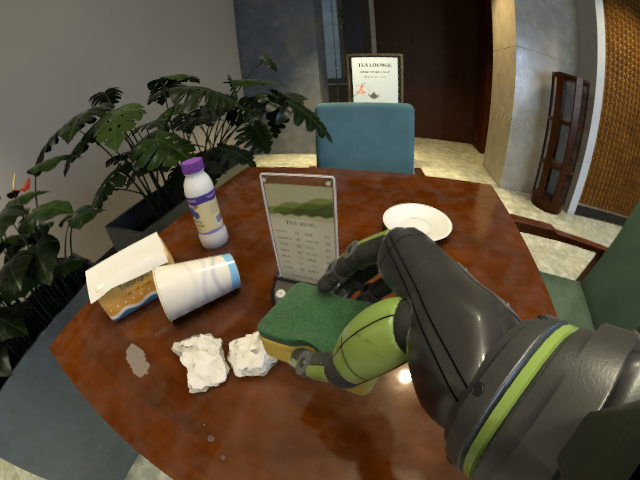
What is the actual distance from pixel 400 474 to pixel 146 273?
45.6 centimetres

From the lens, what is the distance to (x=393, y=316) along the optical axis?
0.093 metres

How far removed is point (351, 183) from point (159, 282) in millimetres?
571

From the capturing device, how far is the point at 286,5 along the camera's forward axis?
2.379m

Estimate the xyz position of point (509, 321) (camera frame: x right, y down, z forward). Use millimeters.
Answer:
(60, 26, 64)

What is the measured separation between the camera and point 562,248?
148.5cm

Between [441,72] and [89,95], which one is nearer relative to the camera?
[89,95]

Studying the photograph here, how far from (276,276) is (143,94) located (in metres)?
2.584

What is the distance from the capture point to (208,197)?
0.454 metres

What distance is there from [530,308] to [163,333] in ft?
1.932

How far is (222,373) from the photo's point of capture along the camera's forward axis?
10.73 inches

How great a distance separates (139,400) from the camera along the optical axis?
240 mm

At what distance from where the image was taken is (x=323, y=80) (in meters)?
3.084

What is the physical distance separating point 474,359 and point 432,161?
11.706ft

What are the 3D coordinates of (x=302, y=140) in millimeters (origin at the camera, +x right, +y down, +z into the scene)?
(-250, -1422, 3515)

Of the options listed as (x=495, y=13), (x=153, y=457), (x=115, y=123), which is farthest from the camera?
(x=495, y=13)

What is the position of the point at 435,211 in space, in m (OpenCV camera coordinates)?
(0.259, -0.064, 0.540)

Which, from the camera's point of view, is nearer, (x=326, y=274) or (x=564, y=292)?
(x=326, y=274)

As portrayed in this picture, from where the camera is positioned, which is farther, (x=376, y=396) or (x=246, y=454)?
(x=376, y=396)

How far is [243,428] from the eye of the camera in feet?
0.745

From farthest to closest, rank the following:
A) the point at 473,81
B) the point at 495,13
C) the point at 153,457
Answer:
the point at 473,81
the point at 495,13
the point at 153,457

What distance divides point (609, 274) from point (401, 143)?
101.3 centimetres

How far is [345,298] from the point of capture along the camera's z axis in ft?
0.660
